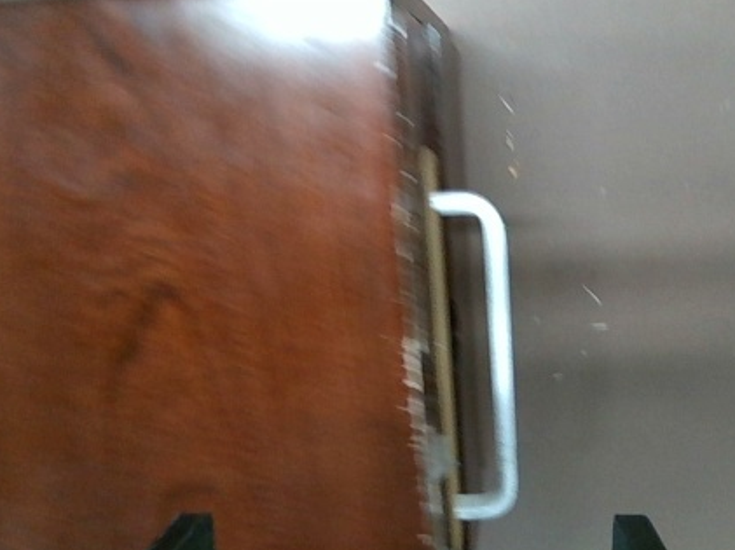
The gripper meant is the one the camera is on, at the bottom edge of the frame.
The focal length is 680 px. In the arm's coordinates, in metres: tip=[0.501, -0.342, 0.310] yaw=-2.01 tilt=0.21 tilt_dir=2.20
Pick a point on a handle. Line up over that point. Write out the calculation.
Handle: pixel (447, 203)
Going straight down, the gripper lands at: (486, 243)
Offset right in the picture ≈ -0.009 m
Offset up in the picture ≈ 0.053 m
Picture right, in the arm's axes = (cos(yaw), sin(yaw)) = (cos(-2.01), sin(-2.01)) = (-0.425, -0.905)
Picture up, in the arm's axes = (-sin(yaw), cos(yaw)) = (0.905, -0.425)
Move = offset right · picture right + offset up · picture up = -0.009 · (-0.425, -0.905) + 0.053 · (0.905, -0.425) = (0.052, -0.014) m
Target = tip + move = (0.501, -0.342) + (0.052, -0.014) = (0.553, -0.356) m
Distance to move = √(0.052² + (-0.014)²) = 0.054 m
Lined up already (within 0.02 m)? 0.054 ≥ 0.02, so no
